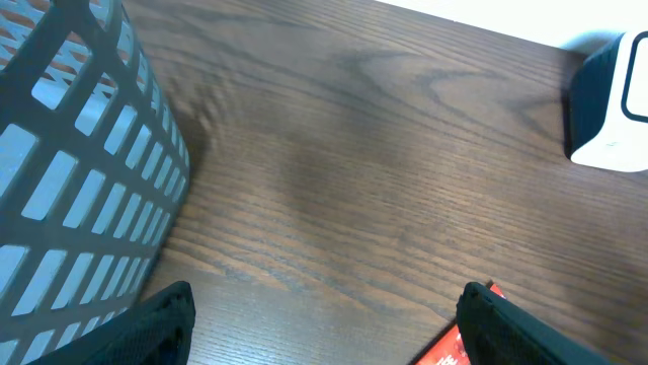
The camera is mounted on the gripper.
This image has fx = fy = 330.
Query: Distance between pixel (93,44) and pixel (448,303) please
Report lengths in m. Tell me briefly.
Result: Somewhere around 0.321m.
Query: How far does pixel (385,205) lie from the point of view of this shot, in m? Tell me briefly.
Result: I'd say 0.331m.
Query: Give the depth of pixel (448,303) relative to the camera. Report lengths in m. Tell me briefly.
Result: 0.308m.
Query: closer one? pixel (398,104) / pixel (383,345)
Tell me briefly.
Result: Pixel (383,345) sits closer.
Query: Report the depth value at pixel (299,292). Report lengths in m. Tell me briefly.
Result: It's roughly 0.299m from the lens.
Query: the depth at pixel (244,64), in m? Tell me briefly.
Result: Looks like 0.363m.
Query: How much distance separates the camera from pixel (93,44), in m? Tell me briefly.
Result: 0.122m, roughly.
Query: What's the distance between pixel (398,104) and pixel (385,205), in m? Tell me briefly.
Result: ~0.117m
